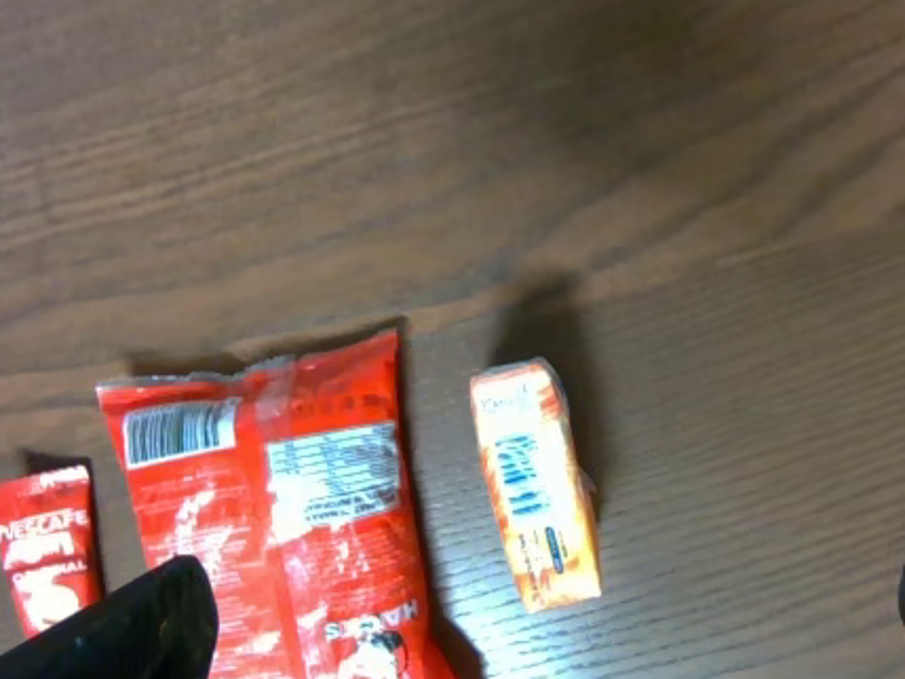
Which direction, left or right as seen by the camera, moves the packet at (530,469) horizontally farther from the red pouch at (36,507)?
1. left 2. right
2
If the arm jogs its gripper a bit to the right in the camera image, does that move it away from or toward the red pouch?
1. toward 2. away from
2
